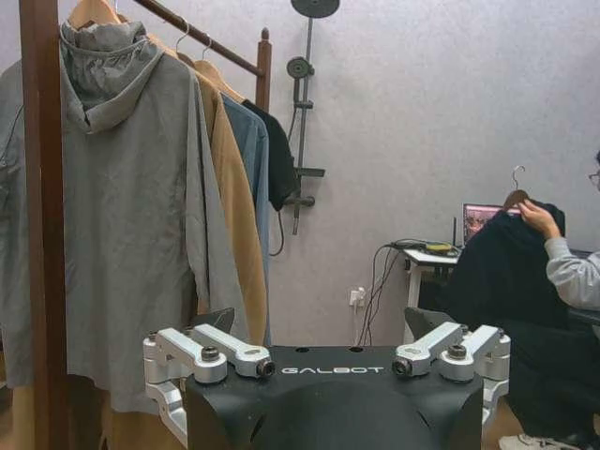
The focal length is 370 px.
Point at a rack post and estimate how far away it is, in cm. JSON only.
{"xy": [51, 322], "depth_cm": 59.3}
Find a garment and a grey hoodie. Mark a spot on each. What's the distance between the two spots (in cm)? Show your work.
Garment: at (284, 183), depth ≈ 98.3 cm
Grey hoodie: at (146, 234), depth ≈ 63.4 cm
Difference across the image ≈ 25.9 cm
Depth difference = 98.3 - 63.4 = 34.9 cm
Total distance = sqrt(difference across the image^2 + depth difference^2) = sqrt(25.9^2 + 34.9^2) = 43.5 cm
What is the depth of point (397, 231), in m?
2.098
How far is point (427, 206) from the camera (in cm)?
207.9
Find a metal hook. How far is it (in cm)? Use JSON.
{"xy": [519, 168], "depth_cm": 203.2}
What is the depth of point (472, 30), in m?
1.958
